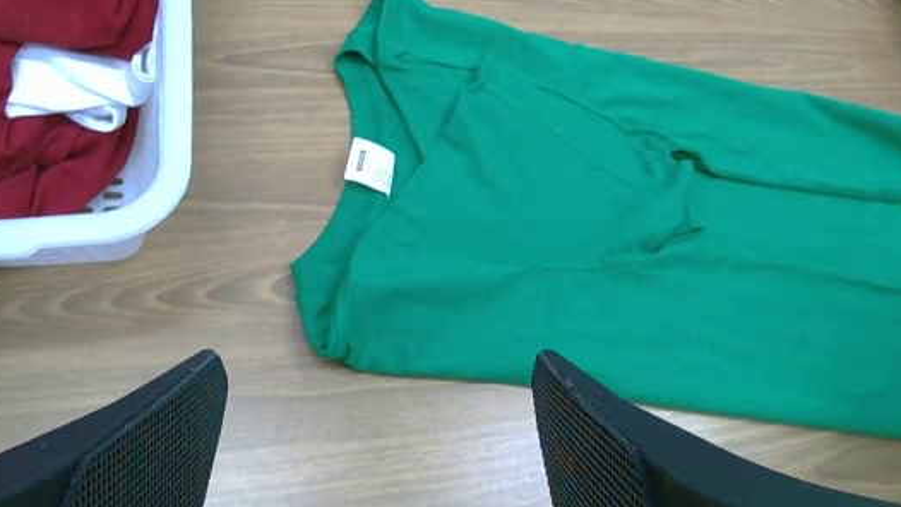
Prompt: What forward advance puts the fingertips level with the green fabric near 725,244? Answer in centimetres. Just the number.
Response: 22.8

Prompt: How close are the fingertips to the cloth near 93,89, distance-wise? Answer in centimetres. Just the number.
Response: 29.1

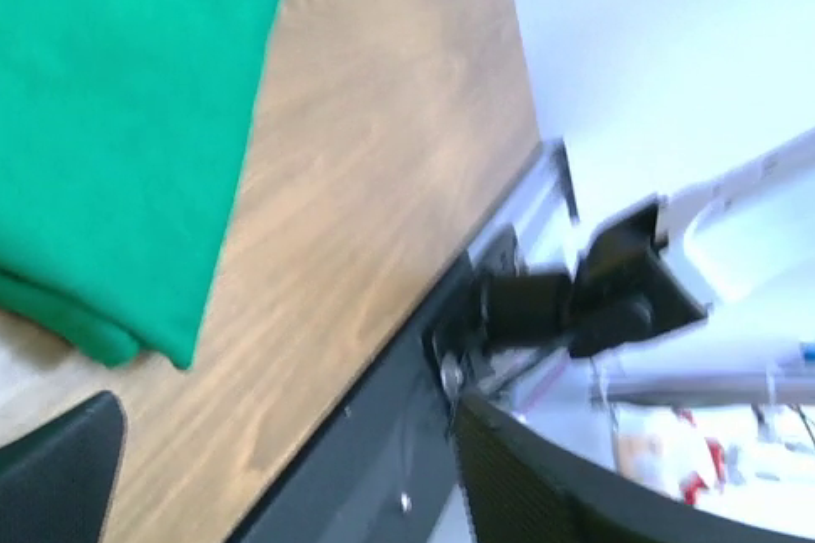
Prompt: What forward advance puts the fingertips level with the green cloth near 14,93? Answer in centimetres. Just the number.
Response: 9.2

